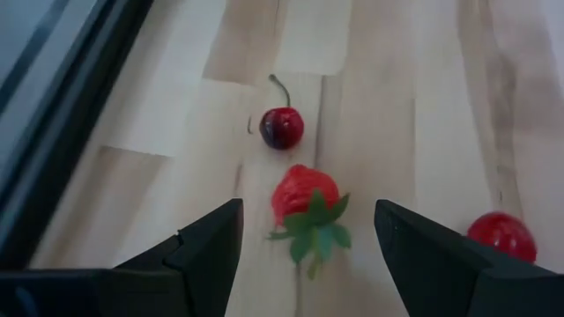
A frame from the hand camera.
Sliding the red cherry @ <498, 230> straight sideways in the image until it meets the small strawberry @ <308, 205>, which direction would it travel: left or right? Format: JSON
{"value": "left"}
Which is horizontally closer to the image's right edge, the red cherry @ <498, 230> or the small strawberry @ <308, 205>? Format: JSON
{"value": "the red cherry"}
